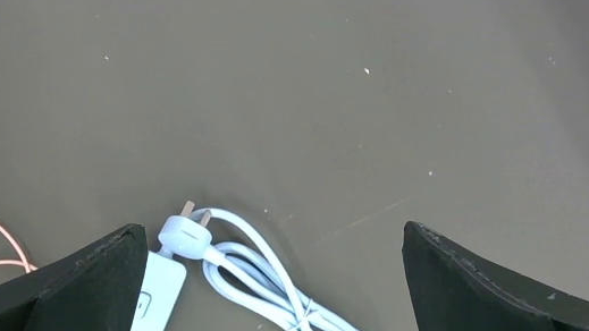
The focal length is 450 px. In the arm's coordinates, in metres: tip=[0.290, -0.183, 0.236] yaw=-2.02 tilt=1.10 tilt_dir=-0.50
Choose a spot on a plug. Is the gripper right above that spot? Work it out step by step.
Plug: pixel (185, 238)
Spot straight below the gripper: (251, 259)
Error right in the picture ≈ -0.049 m
Error up in the picture ≈ 0.013 m
Picture right, in the arm's axes = (cos(yaw), sin(yaw)) = (cos(-2.02), sin(-2.02)) = (-0.434, -0.901)
Picture up, in the arm's axes = (-sin(yaw), cos(yaw)) = (0.901, -0.434)
Move = error right × picture right + error up × picture up = -0.049 × (-0.434, -0.901) + 0.013 × (0.901, -0.434) = (0.033, 0.039) m
New position = tip + move = (0.290, -0.183) + (0.033, 0.039) = (0.323, -0.144) m
Length of the move = √(0.033² + 0.039²) = 0.051 m
Lined up (within 0.02 m)? 0.051 ≥ 0.02, so no
